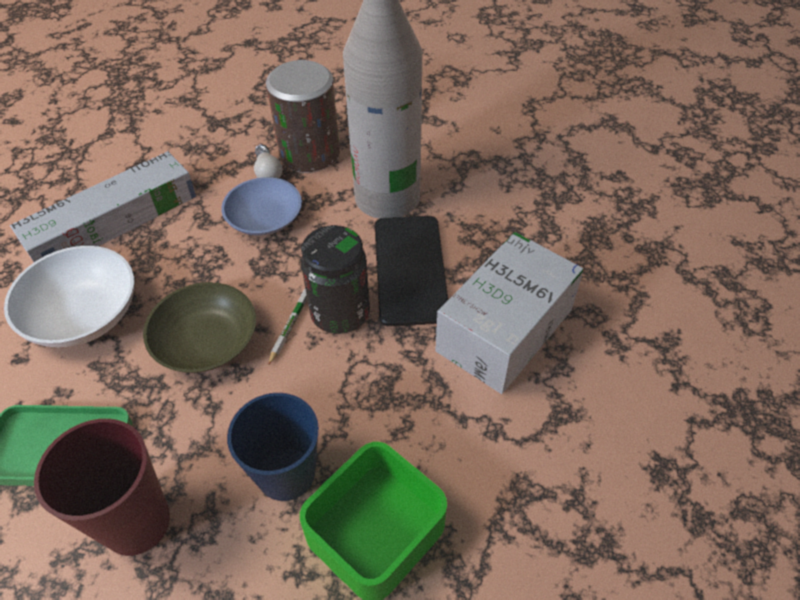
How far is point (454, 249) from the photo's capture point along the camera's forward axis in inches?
30.10

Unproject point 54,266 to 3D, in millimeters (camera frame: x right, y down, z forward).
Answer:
(-355, -34, 723)

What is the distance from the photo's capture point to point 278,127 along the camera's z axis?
800mm

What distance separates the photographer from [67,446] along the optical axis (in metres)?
0.518

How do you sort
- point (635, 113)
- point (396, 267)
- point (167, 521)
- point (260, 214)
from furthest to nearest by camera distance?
point (635, 113)
point (260, 214)
point (396, 267)
point (167, 521)

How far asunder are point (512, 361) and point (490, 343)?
28 mm

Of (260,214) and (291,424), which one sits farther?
(260,214)

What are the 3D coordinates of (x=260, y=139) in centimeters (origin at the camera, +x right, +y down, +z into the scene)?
(-17.5, -20.1, 88.3)

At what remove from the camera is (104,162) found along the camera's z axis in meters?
0.859

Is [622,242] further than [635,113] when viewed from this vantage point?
No

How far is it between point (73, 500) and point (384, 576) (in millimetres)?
242

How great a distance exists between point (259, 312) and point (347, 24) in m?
0.541

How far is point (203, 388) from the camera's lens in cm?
65.9

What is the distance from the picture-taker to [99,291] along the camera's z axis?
0.728 meters

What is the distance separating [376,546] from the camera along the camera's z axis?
1.847ft

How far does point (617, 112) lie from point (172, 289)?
0.594 metres

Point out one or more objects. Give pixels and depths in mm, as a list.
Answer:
- jar [335,279]: 630 mm
- phone [409,270]: 736 mm

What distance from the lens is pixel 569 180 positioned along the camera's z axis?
0.831m
